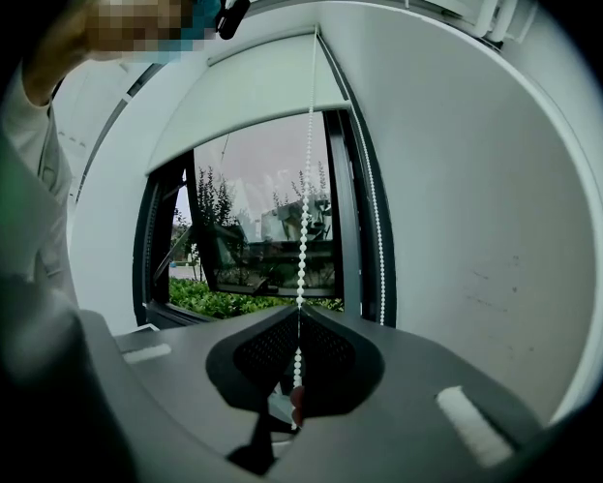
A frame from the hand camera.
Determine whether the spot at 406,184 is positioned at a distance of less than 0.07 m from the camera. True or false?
false
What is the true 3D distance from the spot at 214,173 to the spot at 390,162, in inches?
26.4 in
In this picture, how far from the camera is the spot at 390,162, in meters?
0.188 m
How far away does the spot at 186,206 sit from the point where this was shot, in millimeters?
571 mm
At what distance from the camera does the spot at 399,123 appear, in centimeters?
13.3 cm
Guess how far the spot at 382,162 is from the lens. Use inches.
8.5 in
